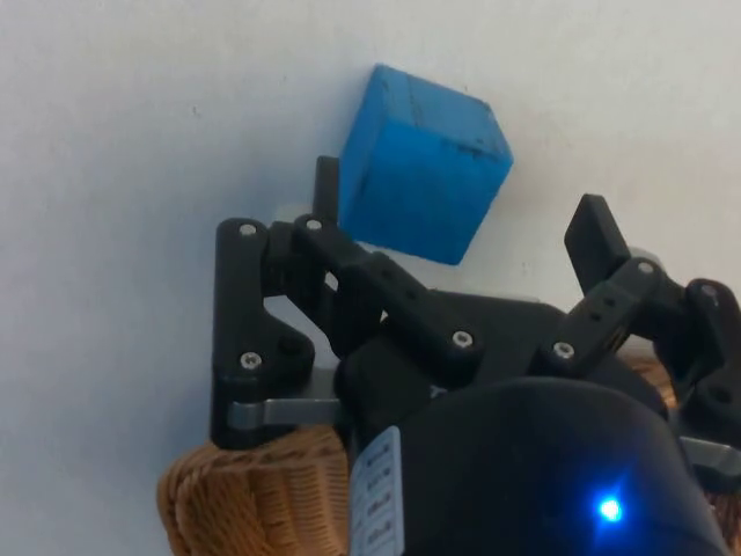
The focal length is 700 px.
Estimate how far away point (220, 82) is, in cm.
27.1
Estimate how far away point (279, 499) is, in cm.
40.3
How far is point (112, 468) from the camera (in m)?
0.40
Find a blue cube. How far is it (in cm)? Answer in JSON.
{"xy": [425, 161], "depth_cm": 23.7}
